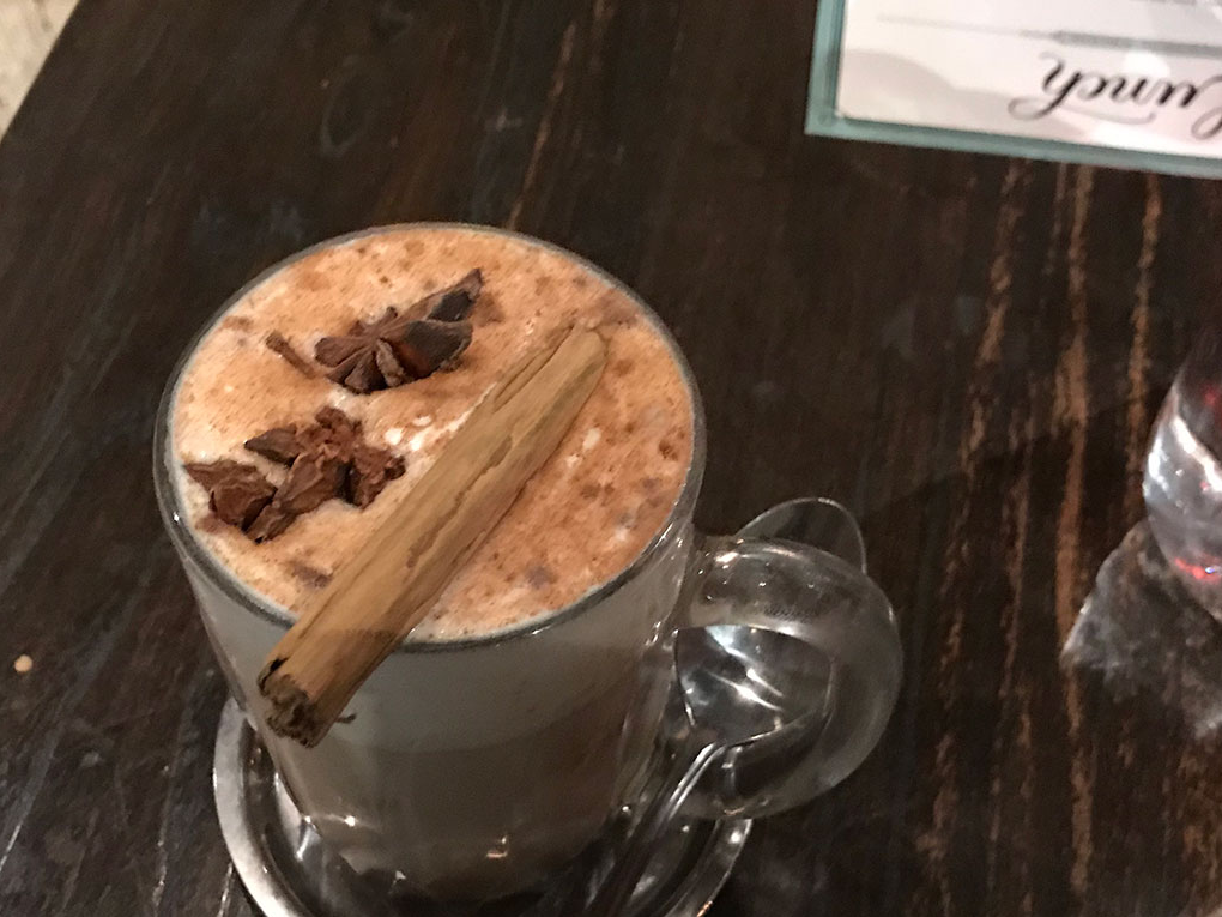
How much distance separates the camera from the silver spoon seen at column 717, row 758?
Around 34 centimeters.
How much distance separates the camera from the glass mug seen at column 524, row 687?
Around 27 centimeters.
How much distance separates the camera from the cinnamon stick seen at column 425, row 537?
Around 25 centimeters.
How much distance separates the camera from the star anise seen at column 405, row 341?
Around 28 centimeters.
